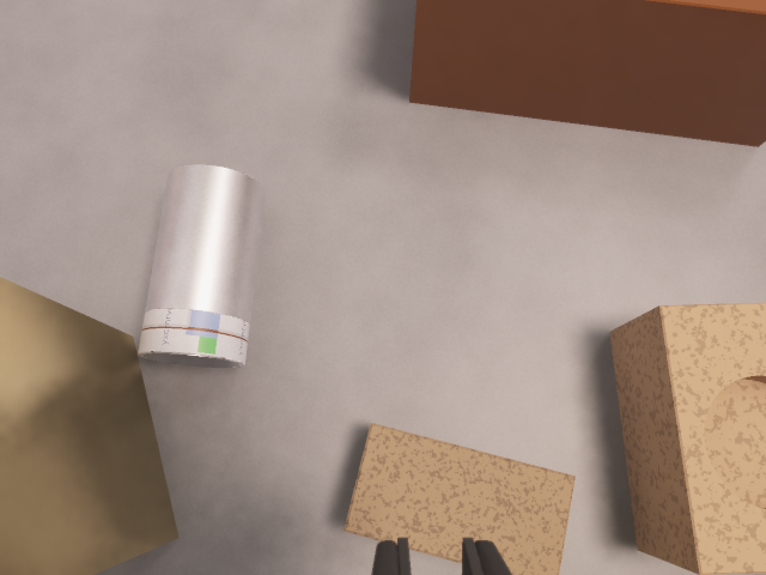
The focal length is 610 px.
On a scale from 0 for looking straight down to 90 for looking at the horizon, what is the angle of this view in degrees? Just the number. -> 15
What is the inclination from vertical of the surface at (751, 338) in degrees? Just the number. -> 90
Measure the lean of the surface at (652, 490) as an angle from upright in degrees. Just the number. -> 0
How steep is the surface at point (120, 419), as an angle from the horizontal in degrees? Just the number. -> 90
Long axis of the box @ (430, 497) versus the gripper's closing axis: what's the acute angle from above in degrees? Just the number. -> 14
